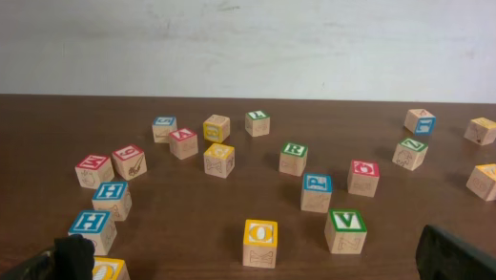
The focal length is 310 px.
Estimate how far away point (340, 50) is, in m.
0.580
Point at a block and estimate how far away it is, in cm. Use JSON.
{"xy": [260, 236], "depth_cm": 28.2}
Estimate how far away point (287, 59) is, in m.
0.592
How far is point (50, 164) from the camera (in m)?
0.427
